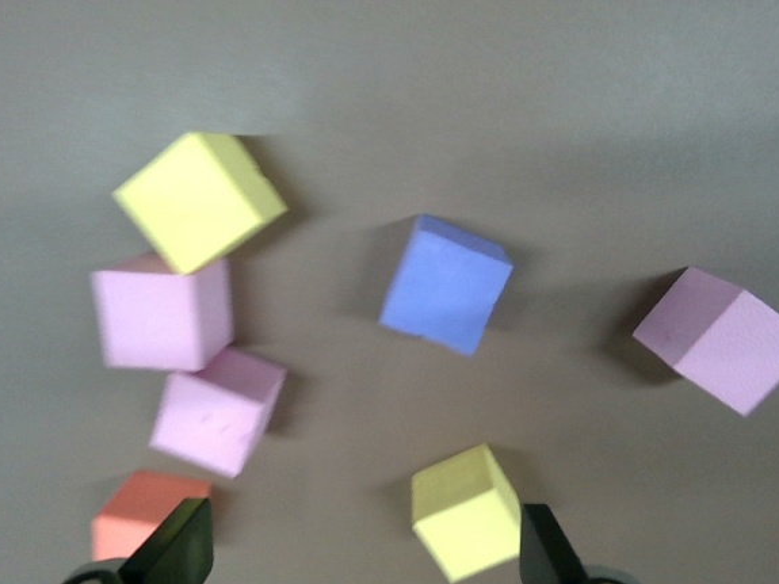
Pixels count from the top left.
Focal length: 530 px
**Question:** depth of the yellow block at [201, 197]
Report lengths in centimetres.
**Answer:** 29.3

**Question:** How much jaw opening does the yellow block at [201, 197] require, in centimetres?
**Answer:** 8.3

